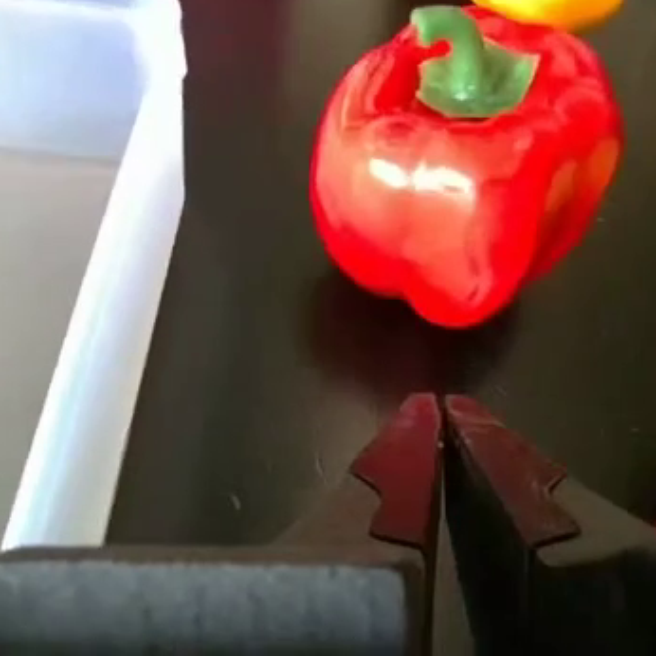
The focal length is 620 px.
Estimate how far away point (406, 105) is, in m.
0.145
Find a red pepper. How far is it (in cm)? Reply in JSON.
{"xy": [461, 154], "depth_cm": 13.4}
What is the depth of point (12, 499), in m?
0.157
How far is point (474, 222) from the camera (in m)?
0.137
